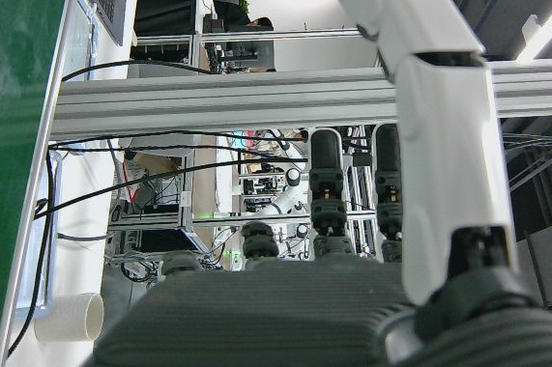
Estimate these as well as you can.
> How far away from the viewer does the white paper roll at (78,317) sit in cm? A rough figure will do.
80cm
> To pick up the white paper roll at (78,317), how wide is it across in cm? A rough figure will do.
8cm
